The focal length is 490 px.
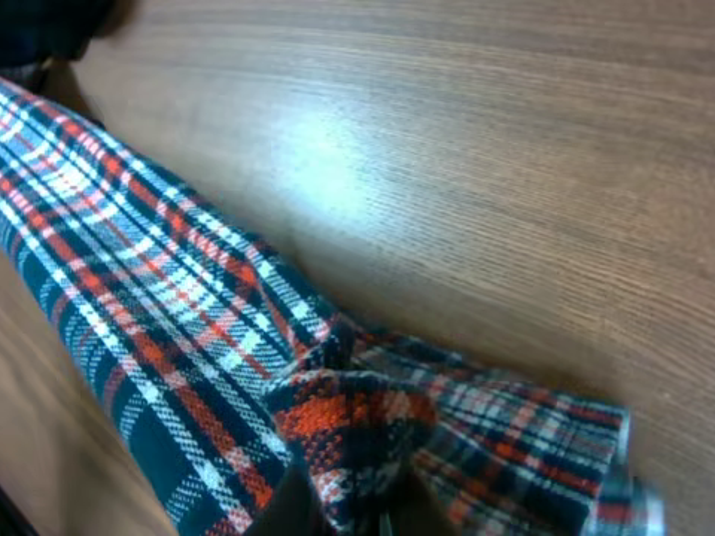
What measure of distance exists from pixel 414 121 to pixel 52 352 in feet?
1.360

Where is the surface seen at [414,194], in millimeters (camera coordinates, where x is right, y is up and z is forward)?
(37, 48, 314)

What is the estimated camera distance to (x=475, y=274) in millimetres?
286

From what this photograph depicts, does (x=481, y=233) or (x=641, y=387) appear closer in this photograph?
(x=641, y=387)

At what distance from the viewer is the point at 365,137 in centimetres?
33.9

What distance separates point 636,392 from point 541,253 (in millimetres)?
85

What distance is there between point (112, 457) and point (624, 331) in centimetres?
40.7

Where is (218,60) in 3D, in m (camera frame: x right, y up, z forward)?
(-0.123, 0.184, 0.427)

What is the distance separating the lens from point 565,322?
0.848 ft

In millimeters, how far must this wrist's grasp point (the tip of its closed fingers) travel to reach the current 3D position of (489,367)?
195

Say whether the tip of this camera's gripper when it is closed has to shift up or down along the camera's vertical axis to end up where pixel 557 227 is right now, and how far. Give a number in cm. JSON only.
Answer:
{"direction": "up", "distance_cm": 5.7}

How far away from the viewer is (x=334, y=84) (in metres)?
0.359

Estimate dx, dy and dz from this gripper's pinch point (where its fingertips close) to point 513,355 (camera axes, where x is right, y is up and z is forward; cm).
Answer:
(8.6, -1.4, 17.4)

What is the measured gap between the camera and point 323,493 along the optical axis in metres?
0.064

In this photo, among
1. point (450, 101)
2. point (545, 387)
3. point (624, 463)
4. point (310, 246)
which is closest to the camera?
point (624, 463)

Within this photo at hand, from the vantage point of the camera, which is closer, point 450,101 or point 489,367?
point 489,367

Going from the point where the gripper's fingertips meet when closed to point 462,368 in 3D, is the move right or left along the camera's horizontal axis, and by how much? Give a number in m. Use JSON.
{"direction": "right", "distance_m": 0.059}

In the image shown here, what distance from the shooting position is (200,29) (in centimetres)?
44.6

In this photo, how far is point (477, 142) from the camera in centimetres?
29.9

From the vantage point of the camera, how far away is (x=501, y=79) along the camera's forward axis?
297 mm

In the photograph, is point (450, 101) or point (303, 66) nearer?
point (450, 101)

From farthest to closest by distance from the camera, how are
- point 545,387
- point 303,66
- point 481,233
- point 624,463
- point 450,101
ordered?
point 303,66
point 450,101
point 481,233
point 545,387
point 624,463

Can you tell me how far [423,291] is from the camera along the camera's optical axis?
0.985 ft

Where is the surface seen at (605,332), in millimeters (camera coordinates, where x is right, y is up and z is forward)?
(129, -34, 249)

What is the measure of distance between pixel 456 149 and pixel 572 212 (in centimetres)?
8.2

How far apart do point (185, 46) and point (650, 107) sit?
0.394 m

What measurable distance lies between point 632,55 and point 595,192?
0.261 feet
